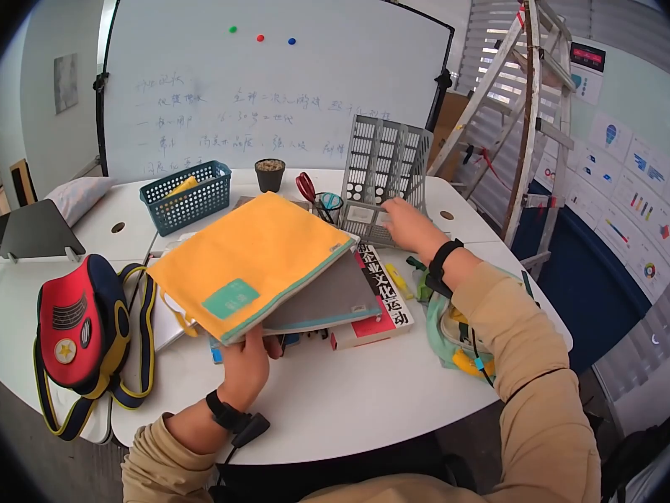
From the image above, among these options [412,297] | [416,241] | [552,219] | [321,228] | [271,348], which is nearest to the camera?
[271,348]

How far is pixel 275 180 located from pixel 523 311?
831mm

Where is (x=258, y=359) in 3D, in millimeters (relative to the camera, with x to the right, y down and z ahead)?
(-106, 150, 322)

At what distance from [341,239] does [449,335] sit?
0.991 ft

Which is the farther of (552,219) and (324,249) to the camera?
(552,219)

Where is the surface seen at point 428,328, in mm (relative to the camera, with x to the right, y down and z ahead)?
(201, 167, 510)

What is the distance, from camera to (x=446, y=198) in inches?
39.59

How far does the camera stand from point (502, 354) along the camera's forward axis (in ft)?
1.020

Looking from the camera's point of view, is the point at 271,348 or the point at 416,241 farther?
the point at 416,241

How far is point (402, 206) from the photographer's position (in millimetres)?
523

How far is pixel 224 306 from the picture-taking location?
320 mm

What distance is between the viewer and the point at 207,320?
0.292 m

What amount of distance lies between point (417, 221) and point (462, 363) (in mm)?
298

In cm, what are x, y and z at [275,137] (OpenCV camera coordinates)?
(-25.2, -46.8, 97.1)

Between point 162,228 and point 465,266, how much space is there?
2.552ft

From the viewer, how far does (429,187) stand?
1.051 metres

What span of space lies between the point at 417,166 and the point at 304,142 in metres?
0.497

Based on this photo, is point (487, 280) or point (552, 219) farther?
point (552, 219)

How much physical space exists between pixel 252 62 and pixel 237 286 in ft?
2.896

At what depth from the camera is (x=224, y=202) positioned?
768 millimetres

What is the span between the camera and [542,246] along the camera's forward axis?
109.6cm

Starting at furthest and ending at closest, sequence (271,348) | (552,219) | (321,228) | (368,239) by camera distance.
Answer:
1. (552,219)
2. (368,239)
3. (321,228)
4. (271,348)

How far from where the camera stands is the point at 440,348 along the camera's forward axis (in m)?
0.478
